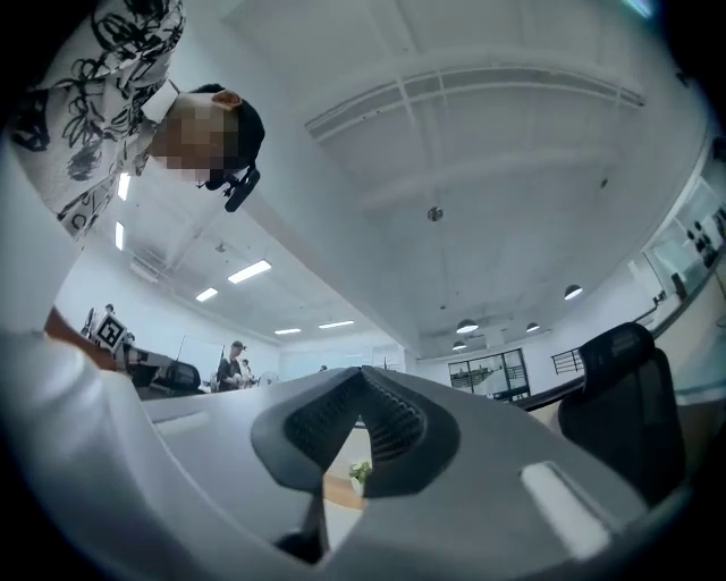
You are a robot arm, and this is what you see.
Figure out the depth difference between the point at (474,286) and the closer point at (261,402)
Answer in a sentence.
The depth gap between the point at (261,402) and the farther point at (474,286) is 4.20 meters.
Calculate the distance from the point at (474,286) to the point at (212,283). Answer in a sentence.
The point at (474,286) and the point at (212,283) are 7.56 meters apart.
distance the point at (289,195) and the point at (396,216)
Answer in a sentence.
The point at (289,195) and the point at (396,216) are 1.94 meters apart.
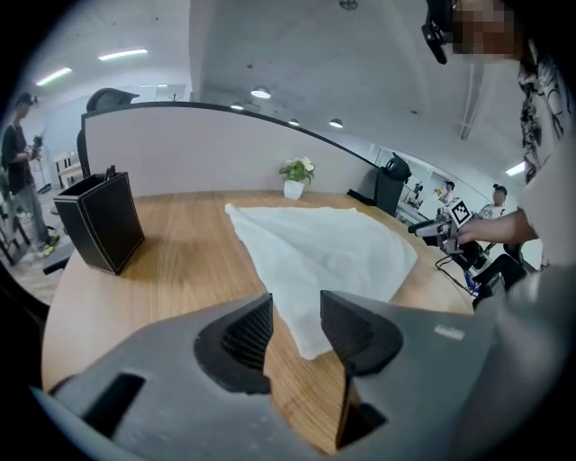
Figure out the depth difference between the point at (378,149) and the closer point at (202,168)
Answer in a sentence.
The depth gap between the point at (202,168) and the farther point at (378,149) is 4.03 meters.
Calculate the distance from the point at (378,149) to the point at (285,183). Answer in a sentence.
The point at (378,149) and the point at (285,183) are 5.87 meters apart.
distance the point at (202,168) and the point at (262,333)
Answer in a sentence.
The point at (202,168) and the point at (262,333) are 0.42 meters apart.
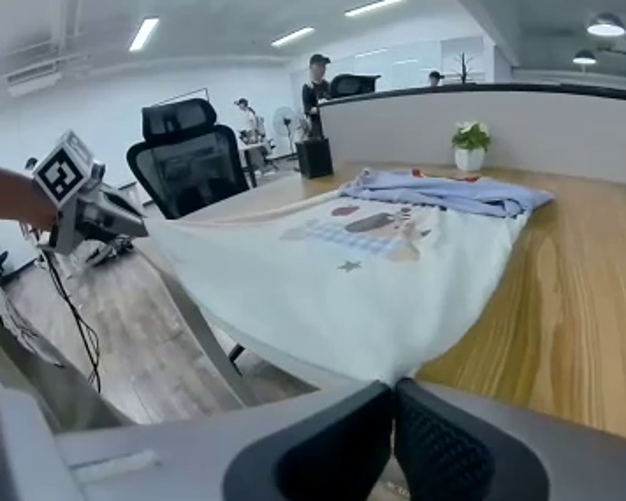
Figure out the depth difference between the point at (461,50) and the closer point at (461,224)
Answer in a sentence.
The depth gap between the point at (461,224) and the farther point at (461,50) is 3.31 meters.
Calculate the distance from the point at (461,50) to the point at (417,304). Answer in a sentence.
The point at (461,50) and the point at (417,304) are 5.67 meters apart.
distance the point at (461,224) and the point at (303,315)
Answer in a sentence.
The point at (461,224) and the point at (303,315) are 0.28 meters apart.
